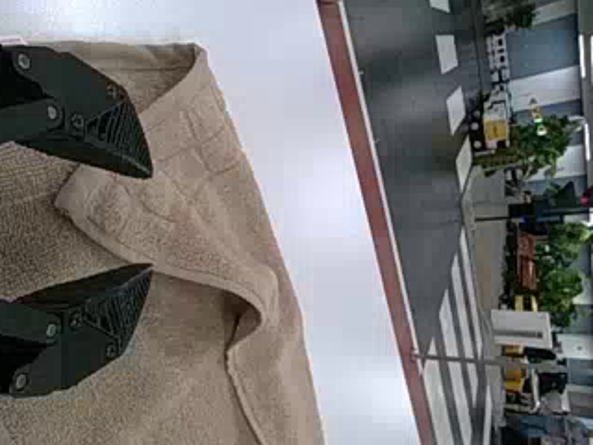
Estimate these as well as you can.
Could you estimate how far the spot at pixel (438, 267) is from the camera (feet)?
approximately 15.0 feet
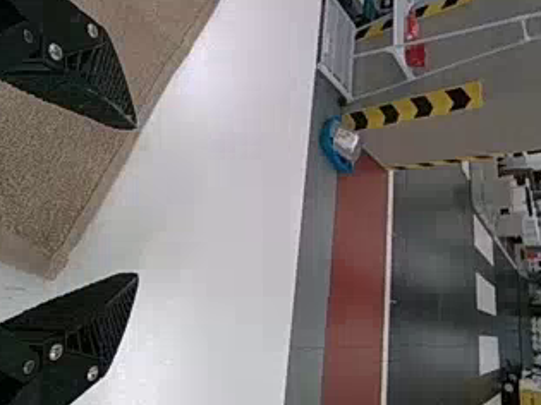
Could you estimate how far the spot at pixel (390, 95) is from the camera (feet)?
approximately 7.1 feet
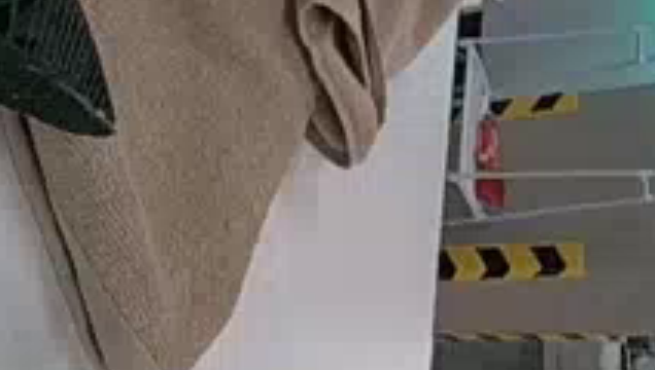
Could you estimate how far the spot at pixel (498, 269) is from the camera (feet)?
approximately 7.5 feet
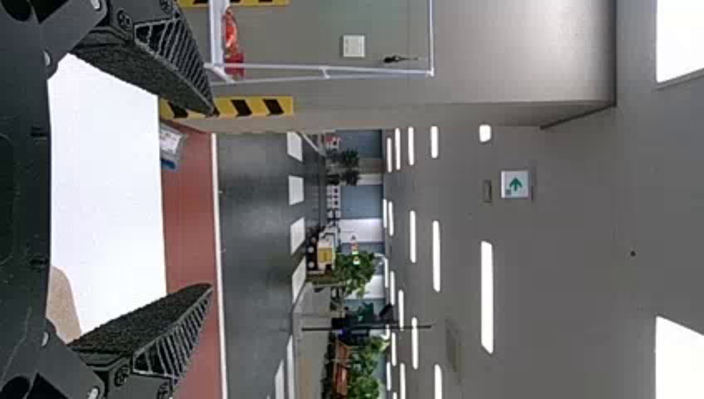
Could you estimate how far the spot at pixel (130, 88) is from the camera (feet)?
approximately 1.7 feet
